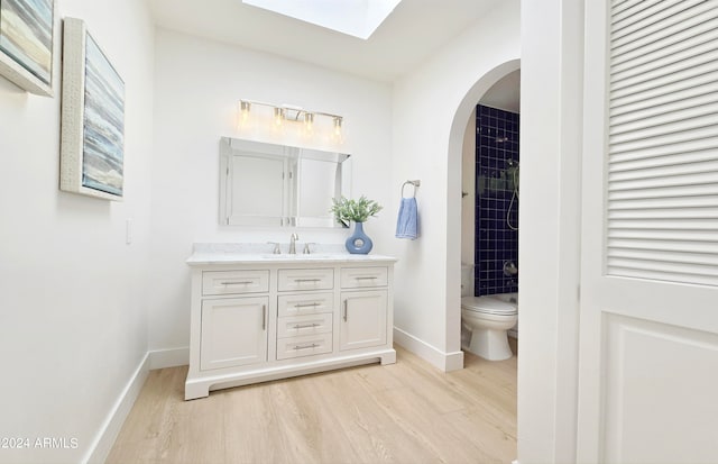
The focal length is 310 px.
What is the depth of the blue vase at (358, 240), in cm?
272.3
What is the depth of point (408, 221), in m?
2.662
